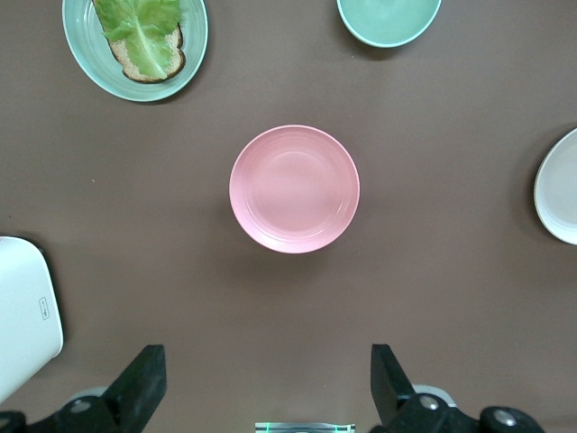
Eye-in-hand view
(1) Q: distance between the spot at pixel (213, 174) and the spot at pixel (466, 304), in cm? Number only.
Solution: 48
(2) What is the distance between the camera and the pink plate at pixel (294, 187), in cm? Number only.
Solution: 55
